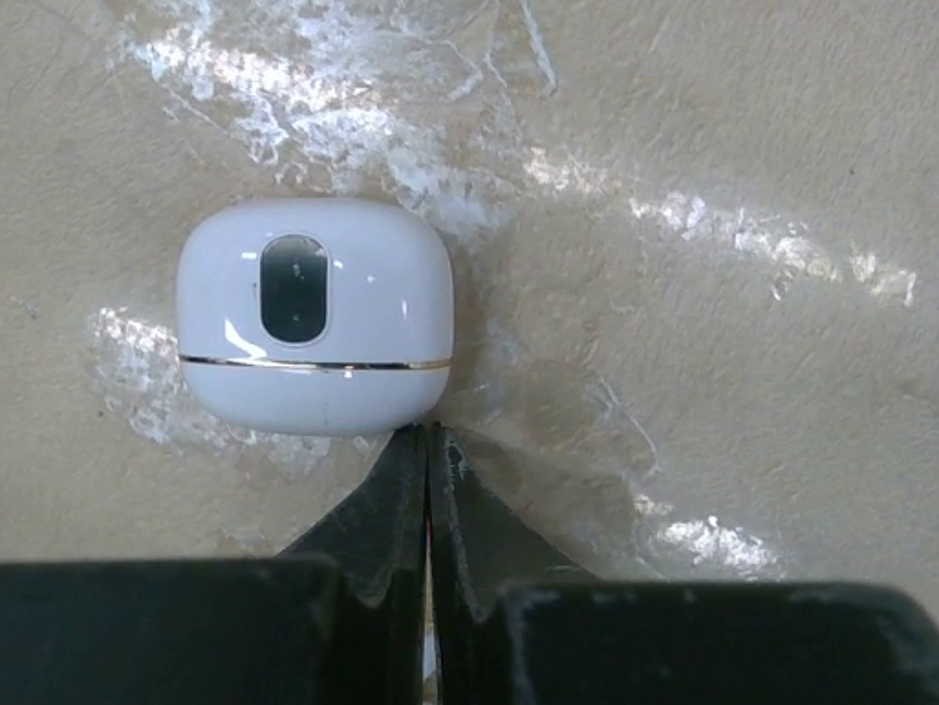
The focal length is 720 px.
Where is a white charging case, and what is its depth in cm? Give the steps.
Position in the image: (317, 299)
Opposite edges: (178, 316), (453, 316)
Span in the image = 453 − 178 = 275 px
Physical span ≈ 5.2 cm
Depth = focal length × physical span ÷ span in the image = 720 × 5.2 ÷ 275 = 13.6 cm
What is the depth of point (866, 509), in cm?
14.2
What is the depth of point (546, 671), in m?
0.031
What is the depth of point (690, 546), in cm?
14.8
